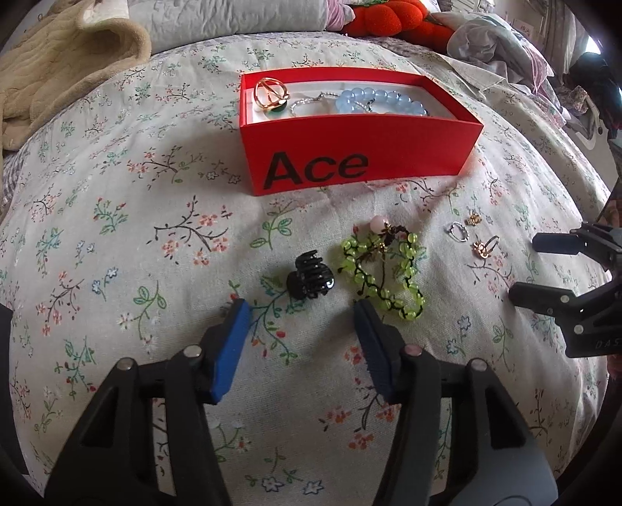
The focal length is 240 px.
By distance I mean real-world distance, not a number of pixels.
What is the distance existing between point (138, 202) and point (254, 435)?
0.172 m

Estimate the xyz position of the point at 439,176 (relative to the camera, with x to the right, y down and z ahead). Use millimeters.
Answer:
(117, -58, 171)

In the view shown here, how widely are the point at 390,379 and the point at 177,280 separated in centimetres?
11.5

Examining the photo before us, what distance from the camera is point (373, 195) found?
0.491 feet

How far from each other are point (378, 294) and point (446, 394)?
0.219 feet

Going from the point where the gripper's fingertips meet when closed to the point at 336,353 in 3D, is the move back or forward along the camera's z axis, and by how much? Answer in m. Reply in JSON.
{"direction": "back", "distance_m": 0.026}

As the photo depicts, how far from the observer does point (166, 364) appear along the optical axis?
70mm

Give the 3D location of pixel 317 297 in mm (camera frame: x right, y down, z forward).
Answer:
(8, 26, 119)

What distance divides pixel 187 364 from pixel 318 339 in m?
0.063

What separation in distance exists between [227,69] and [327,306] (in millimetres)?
368

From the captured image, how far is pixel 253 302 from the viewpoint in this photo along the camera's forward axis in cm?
11.8

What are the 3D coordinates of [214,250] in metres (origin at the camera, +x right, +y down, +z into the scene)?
(-0.050, 0.003, 0.133)

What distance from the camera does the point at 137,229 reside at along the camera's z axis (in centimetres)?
13.8

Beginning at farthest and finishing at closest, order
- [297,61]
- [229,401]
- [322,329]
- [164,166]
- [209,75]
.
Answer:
1. [297,61]
2. [209,75]
3. [164,166]
4. [322,329]
5. [229,401]

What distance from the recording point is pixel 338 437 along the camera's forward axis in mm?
79

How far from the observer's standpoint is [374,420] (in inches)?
3.23

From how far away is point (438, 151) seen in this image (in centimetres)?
14.8

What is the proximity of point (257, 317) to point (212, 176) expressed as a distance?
111 millimetres

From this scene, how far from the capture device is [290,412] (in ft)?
0.285

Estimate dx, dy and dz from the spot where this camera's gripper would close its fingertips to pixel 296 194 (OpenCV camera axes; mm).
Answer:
(-3, -70, 31)

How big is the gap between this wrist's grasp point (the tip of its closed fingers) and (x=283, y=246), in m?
0.035

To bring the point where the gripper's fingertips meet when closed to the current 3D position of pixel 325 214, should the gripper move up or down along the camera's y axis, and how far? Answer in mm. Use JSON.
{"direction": "up", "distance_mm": 54}

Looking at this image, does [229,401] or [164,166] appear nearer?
[229,401]

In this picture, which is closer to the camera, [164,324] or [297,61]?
[164,324]

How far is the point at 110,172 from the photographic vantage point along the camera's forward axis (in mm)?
170

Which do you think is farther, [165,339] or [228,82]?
[228,82]

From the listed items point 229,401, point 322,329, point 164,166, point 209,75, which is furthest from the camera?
point 209,75
